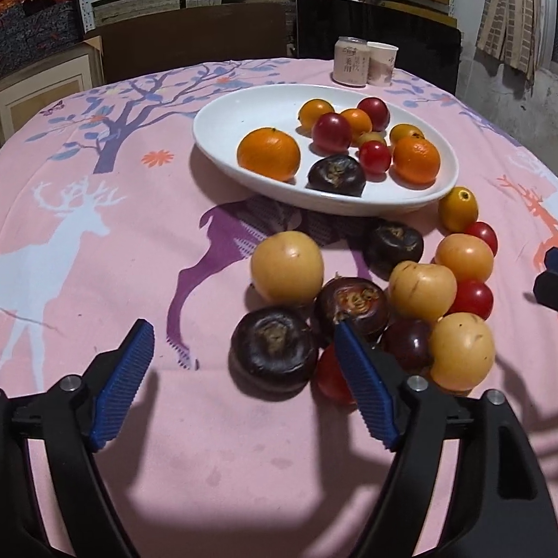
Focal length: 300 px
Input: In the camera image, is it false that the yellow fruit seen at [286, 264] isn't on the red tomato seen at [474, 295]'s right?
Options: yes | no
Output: no
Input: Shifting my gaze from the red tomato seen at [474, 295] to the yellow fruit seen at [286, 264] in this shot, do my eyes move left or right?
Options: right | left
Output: left
